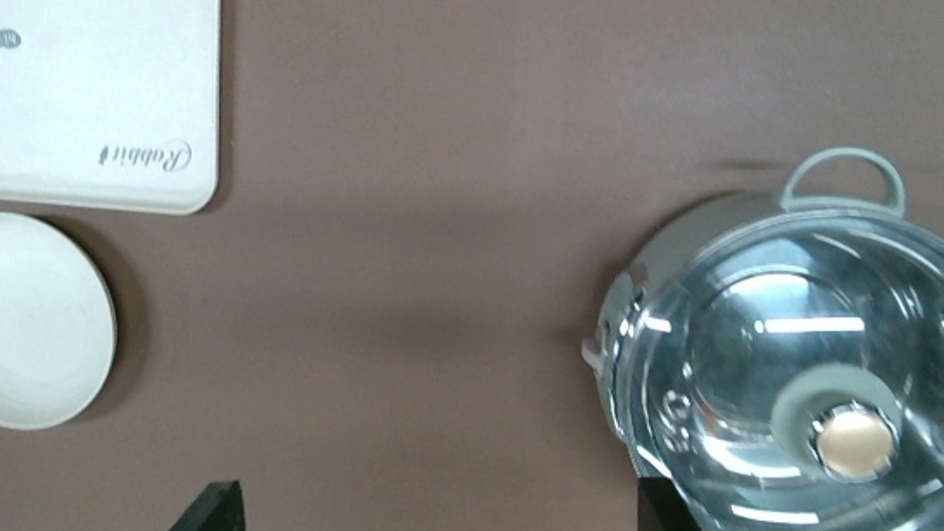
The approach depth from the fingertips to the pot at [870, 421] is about 183 mm.
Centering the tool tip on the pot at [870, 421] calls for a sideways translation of 218 mm to the right.
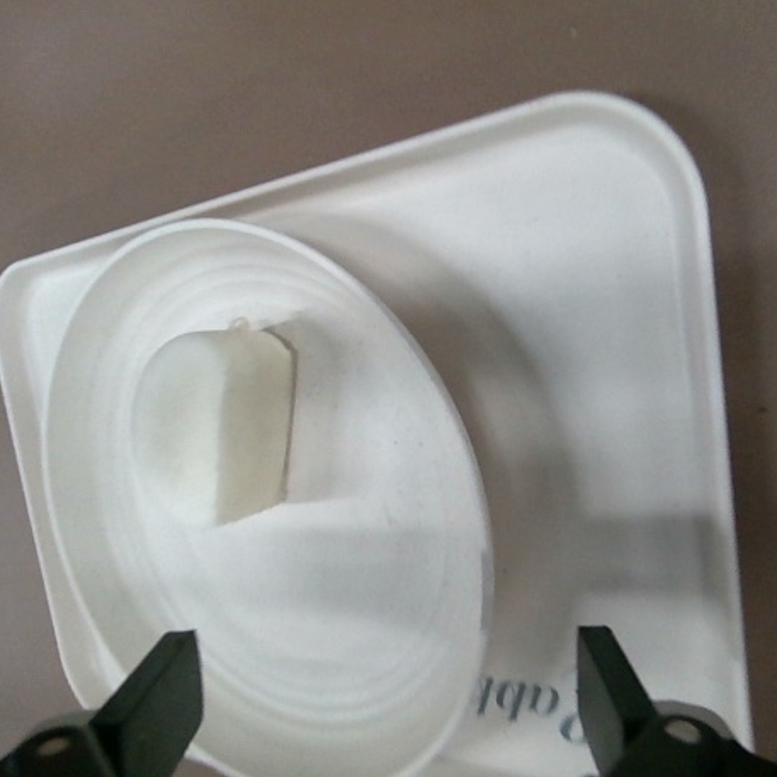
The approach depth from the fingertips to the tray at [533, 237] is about 29 mm.
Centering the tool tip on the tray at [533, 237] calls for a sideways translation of 39 mm to the right.
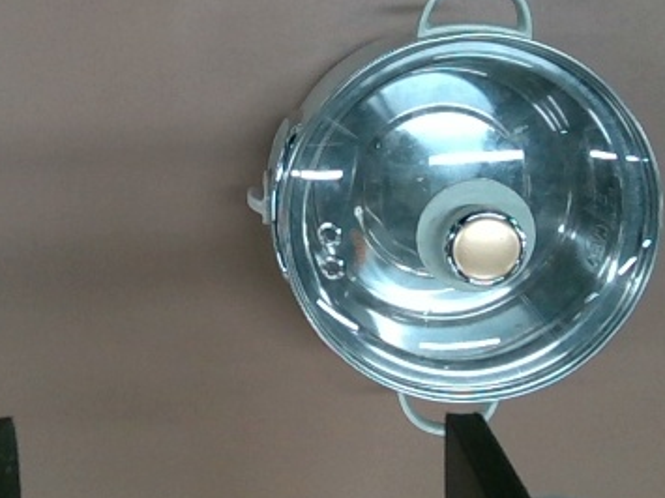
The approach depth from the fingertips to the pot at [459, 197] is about 260 mm.
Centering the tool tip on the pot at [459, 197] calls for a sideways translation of 118 mm to the right.
